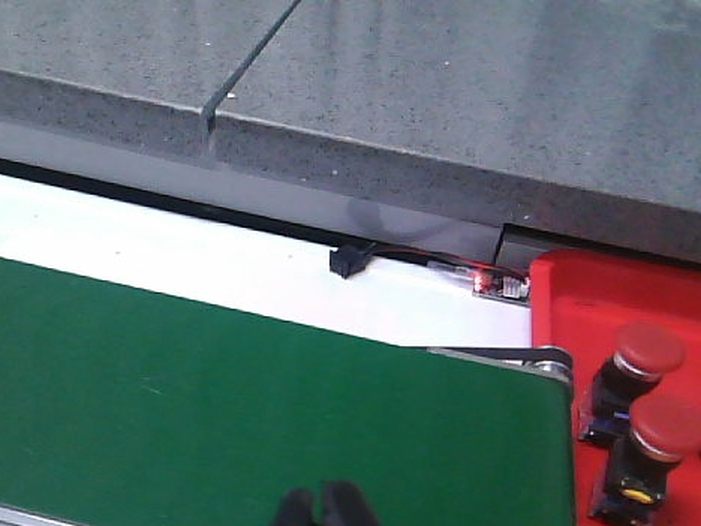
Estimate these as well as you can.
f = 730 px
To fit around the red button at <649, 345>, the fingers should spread 35 mm.
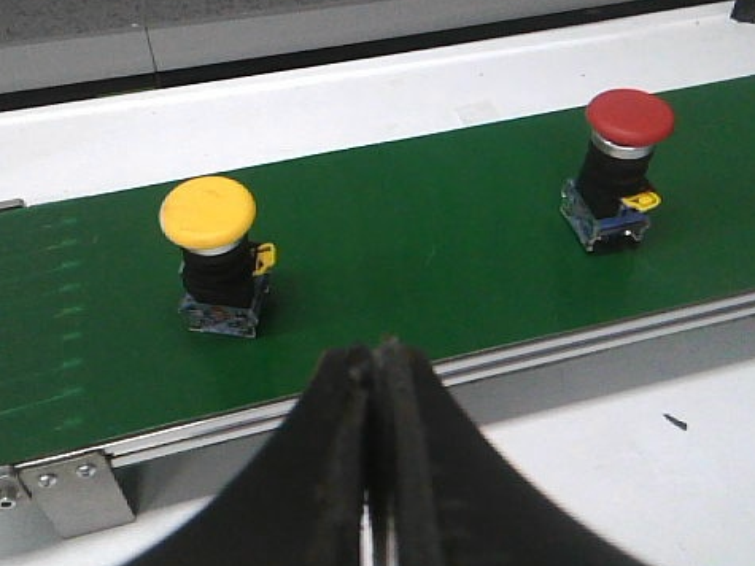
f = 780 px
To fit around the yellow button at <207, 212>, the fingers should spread 38 mm.
